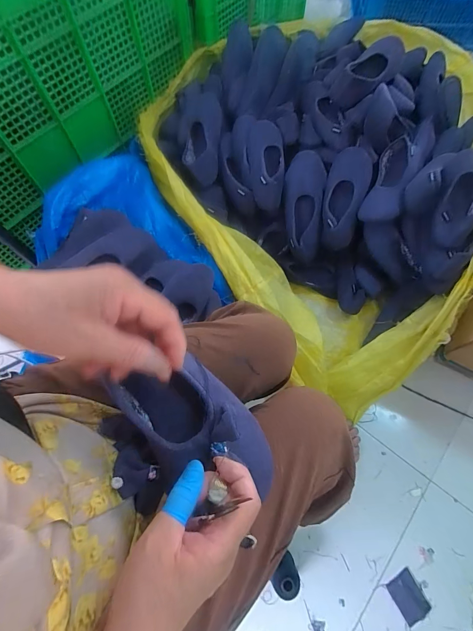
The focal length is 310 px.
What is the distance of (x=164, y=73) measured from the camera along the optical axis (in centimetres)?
96.2

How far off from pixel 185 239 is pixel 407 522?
0.84 meters

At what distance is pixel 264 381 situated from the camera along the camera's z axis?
37.7 cm

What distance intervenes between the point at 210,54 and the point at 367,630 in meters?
1.58

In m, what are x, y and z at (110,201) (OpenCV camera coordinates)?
(-0.317, -0.287, 0.784)

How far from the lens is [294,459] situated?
321 millimetres

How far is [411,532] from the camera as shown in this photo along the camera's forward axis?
698 mm

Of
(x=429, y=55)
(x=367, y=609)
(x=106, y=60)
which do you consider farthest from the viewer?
(x=429, y=55)

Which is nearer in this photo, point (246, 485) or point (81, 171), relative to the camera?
point (246, 485)

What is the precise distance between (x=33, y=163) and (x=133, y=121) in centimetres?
33.0

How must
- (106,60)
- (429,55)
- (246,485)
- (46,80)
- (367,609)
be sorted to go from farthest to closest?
1. (429,55)
2. (106,60)
3. (46,80)
4. (367,609)
5. (246,485)

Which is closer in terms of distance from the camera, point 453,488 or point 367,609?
point 367,609

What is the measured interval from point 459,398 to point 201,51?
1.28 m

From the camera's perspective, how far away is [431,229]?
723 mm

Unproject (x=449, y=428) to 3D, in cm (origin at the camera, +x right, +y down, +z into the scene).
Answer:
(53.7, 28.5, 77.9)

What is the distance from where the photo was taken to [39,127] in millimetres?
770

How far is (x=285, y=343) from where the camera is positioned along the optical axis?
1.298 feet

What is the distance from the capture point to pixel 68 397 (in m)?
0.33

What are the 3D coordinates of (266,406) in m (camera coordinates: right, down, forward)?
(0.036, 0.108, 0.367)

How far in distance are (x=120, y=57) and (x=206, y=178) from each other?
0.37 metres

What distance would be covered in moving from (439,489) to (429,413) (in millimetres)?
172

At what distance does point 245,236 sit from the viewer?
832mm

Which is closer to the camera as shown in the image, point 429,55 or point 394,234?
point 394,234
